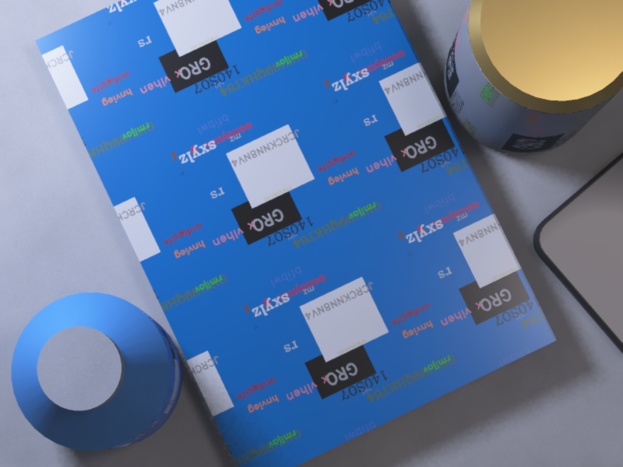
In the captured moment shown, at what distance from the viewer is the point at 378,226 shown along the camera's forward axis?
81.3cm

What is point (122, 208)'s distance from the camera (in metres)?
0.813

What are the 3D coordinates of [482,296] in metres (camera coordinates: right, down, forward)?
(0.071, 0.026, 0.811)

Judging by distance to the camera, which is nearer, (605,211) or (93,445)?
(93,445)

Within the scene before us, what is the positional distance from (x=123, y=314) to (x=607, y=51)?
203 mm

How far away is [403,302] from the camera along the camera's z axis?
0.810m

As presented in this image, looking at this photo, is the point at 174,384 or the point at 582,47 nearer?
the point at 582,47

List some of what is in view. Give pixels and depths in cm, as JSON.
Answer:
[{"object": "can", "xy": [533, 70], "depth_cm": 71.6}]

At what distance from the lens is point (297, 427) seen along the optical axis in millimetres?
805

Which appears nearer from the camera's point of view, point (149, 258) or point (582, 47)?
point (582, 47)

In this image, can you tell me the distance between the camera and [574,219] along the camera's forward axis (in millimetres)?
826

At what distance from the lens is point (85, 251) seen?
0.830m

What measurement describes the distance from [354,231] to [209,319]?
70 mm

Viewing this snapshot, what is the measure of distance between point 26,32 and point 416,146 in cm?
17.4

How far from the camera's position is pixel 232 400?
0.806 meters

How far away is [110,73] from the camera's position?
818 millimetres

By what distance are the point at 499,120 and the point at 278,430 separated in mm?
157

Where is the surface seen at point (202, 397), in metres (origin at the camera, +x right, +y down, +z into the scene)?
(-0.046, 0.069, 0.825)
